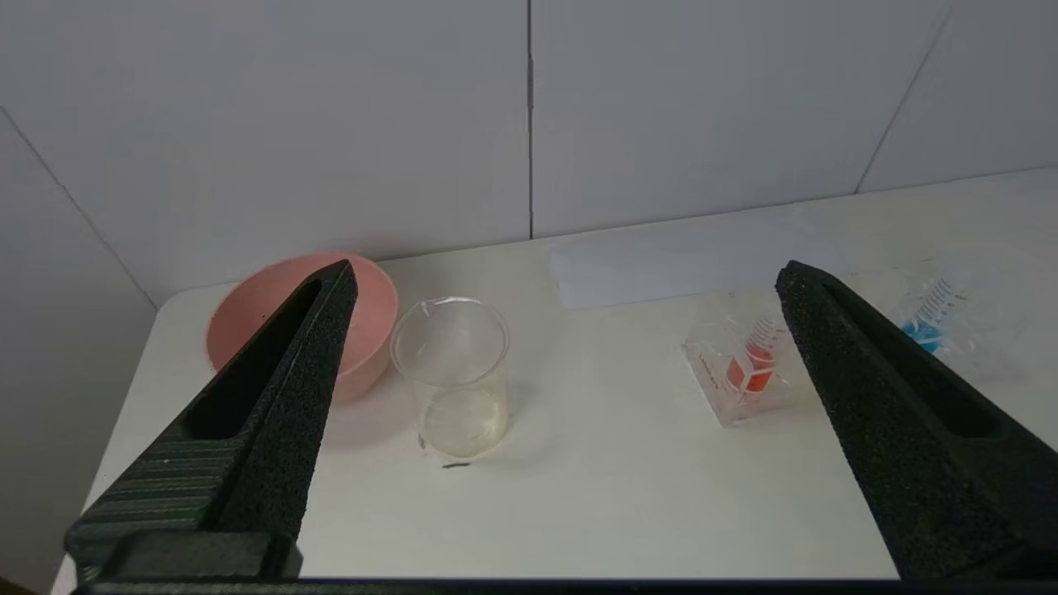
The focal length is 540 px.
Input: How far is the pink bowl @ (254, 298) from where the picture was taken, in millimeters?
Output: Looks like 457 millimeters.
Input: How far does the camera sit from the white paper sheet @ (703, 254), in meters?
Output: Close to 0.566 meters.
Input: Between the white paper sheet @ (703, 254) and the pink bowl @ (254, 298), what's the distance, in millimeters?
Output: Roughly 439 millimeters in a straight line.
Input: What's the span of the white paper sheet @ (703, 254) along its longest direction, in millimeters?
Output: Roughly 302 millimeters.
